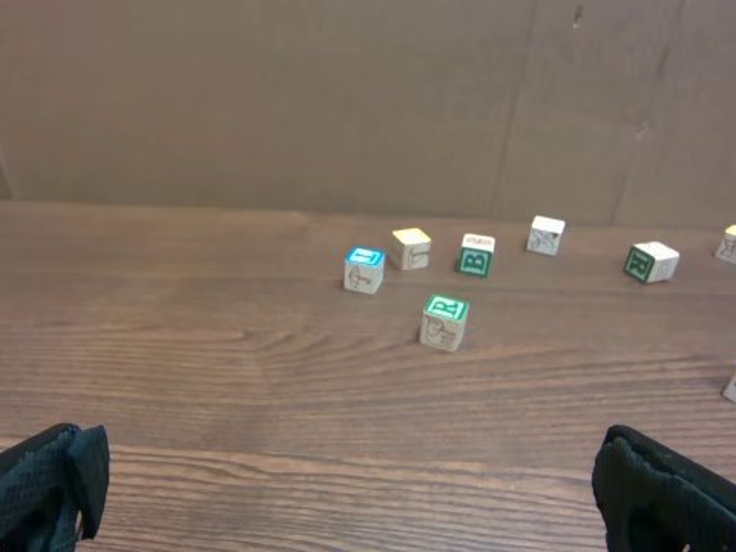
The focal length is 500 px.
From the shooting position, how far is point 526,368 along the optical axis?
0.384m

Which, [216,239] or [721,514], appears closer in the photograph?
[721,514]

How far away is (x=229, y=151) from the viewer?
61.0cm

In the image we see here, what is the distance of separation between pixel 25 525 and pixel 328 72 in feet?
1.813

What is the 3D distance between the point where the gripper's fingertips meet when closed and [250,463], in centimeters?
21.8

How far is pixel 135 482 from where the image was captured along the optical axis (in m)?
0.271

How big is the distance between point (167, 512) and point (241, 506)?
0.039m

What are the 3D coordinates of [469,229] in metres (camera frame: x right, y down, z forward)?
(0.119, -0.055, 0.602)

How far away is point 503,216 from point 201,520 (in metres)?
0.501

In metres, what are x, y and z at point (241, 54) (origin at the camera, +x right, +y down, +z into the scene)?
(-0.144, -0.251, 0.553)

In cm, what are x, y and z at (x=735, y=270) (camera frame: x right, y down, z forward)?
(38.3, -0.6, 54.7)

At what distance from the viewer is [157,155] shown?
0.619m

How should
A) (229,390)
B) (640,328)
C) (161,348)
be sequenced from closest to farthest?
(229,390)
(161,348)
(640,328)

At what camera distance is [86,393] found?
32.6cm

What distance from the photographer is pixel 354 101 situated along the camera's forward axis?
0.573 metres

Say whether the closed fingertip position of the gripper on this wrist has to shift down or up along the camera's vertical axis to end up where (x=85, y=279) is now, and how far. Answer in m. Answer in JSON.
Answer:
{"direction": "up", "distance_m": 0.030}

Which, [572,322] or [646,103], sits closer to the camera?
[572,322]

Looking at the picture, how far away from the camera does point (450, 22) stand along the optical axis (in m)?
0.530

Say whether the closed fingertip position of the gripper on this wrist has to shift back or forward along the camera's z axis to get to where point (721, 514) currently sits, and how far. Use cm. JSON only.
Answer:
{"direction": "back", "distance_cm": 2.7}

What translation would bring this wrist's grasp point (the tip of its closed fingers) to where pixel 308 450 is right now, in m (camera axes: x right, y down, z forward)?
(-0.028, 0.072, 0.207)

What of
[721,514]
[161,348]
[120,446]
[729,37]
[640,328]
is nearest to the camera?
[721,514]

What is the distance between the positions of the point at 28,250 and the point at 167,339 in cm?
24.0

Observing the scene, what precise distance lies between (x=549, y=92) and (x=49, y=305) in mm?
549

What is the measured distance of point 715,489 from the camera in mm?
72

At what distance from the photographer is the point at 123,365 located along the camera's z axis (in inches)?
13.91

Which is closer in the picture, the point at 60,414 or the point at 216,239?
the point at 60,414

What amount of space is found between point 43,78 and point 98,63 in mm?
81
